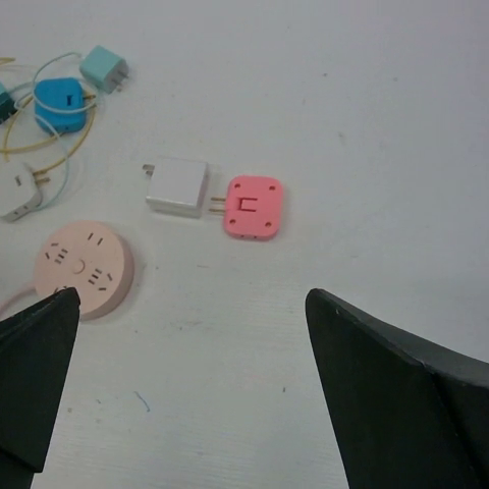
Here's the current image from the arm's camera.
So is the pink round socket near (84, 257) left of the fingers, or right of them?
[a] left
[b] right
a
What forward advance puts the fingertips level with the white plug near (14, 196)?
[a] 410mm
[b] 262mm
b
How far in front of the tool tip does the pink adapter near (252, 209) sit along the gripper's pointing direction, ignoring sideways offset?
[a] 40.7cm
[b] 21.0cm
b
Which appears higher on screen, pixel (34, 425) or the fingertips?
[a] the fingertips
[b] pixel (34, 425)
a
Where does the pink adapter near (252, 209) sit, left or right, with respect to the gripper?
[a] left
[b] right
b
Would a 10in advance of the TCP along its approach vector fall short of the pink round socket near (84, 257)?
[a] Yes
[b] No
b
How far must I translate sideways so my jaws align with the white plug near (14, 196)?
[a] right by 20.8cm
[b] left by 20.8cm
b
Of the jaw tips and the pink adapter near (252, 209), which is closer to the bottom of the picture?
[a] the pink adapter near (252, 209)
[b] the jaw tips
b
